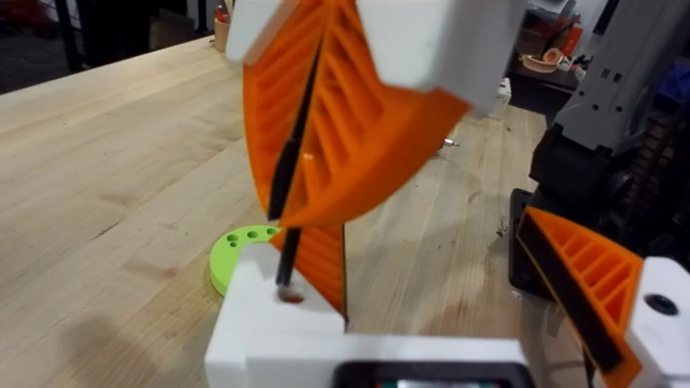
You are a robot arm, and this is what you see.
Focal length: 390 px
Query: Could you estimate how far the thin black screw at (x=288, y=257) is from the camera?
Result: I'd say 4.2 inches.
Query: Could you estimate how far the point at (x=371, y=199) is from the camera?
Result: I'd say 5.1 inches.
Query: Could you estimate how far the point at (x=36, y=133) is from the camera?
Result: I'd say 19.1 inches.
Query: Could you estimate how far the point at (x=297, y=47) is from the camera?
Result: I'd say 5.7 inches.
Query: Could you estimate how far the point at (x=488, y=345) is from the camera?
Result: I'd say 2.7 inches.
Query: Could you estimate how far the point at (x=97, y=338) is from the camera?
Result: I'd say 11.4 inches.
